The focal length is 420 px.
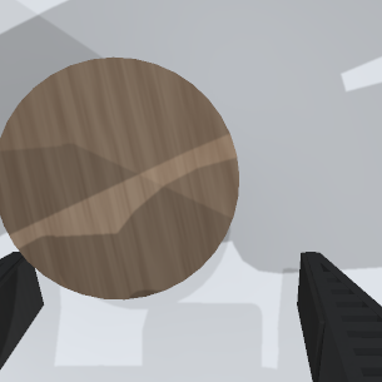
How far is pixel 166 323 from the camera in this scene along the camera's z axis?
0.426 ft

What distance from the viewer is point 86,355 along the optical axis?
130 mm

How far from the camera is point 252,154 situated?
0.13m

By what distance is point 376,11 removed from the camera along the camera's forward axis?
13.4cm

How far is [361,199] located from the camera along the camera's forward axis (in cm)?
13.0

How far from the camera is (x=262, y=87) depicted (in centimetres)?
13.4

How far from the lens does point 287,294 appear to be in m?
0.13

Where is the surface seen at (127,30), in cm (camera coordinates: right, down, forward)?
(-1.9, -4.8, 13.6)

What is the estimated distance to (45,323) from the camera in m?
0.13

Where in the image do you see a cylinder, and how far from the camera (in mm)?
[116, 178], 98 mm
